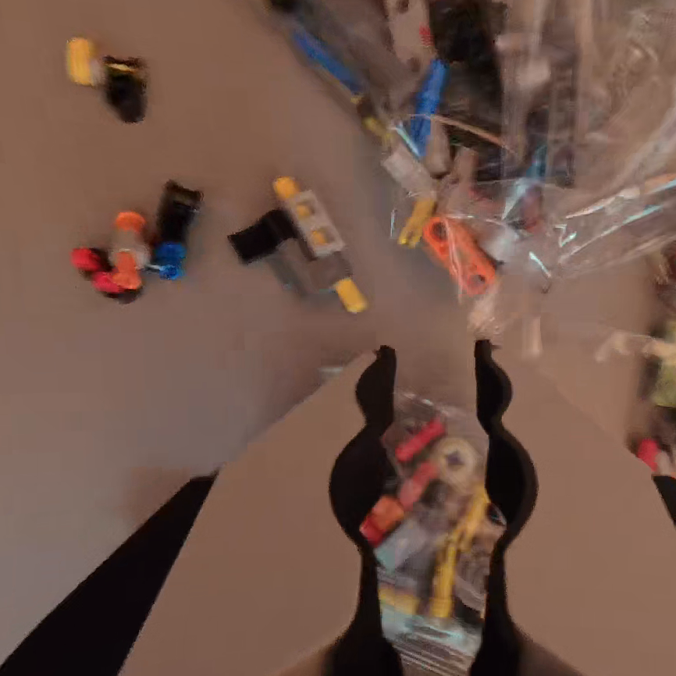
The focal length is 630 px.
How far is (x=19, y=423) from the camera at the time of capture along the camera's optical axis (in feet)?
0.607

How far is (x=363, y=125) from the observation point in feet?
0.611

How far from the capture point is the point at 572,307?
178 millimetres

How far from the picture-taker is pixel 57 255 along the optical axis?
0.623 feet

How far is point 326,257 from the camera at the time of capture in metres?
0.172

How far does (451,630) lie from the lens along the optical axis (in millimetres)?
167

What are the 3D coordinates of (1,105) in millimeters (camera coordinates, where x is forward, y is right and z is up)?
(195, -87, 59)

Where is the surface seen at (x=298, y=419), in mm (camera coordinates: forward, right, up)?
(107, -6, -15)

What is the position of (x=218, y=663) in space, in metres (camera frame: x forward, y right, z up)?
(0.066, -0.012, -0.035)

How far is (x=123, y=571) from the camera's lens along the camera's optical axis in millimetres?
80

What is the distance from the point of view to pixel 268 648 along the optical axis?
2.64 inches

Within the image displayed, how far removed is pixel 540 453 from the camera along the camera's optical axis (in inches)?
3.66
